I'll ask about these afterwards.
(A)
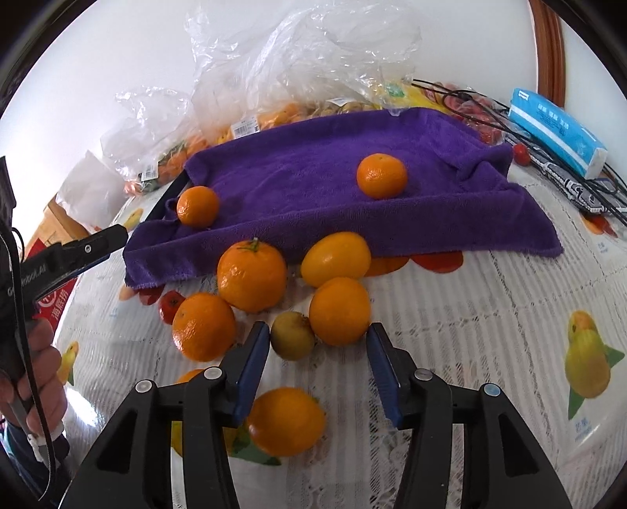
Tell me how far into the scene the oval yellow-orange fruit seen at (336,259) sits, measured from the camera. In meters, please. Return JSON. {"estimate_m": 0.127}
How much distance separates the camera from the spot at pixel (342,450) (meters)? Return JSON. {"estimate_m": 0.088}
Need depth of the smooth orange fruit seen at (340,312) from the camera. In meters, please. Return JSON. {"estimate_m": 0.103}
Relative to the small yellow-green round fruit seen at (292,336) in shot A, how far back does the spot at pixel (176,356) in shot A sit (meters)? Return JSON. {"estimate_m": 0.030}
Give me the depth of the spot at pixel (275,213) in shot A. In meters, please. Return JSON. {"estimate_m": 0.202}
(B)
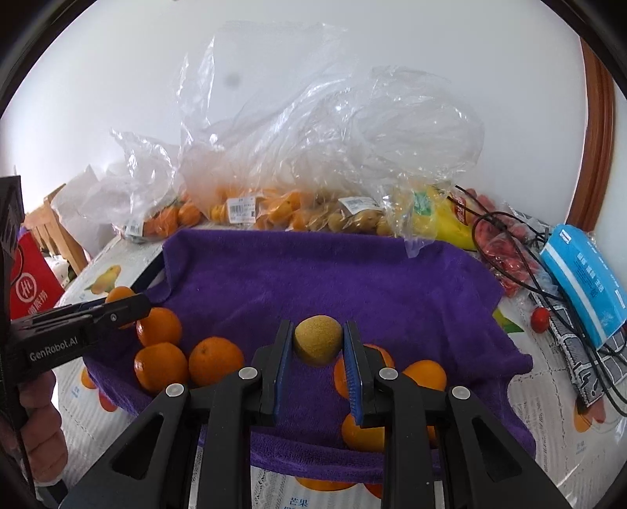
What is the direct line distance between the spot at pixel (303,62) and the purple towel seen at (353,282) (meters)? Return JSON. {"estimate_m": 0.323}
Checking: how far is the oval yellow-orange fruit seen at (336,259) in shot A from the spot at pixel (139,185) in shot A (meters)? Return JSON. {"estimate_m": 0.418}
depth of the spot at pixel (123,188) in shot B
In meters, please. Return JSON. {"estimate_m": 0.252}
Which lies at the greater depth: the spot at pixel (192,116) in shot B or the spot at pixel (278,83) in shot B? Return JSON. {"estimate": "spot at pixel (278,83) in shot B"}
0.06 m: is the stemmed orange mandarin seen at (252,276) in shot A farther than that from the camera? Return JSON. {"estimate": true}
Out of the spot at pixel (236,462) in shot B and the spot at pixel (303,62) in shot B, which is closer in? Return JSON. {"estimate": "spot at pixel (236,462) in shot B"}
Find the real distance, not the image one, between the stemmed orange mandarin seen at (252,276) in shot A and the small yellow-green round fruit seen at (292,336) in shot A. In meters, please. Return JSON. {"estimate_m": 0.040}
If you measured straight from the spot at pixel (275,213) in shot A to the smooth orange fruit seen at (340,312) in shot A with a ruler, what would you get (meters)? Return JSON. {"estimate_m": 0.126}
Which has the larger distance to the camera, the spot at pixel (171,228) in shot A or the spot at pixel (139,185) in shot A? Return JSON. {"estimate": "spot at pixel (139,185) in shot A"}
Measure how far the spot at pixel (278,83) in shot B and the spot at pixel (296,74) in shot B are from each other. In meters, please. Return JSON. {"estimate_m": 0.031}
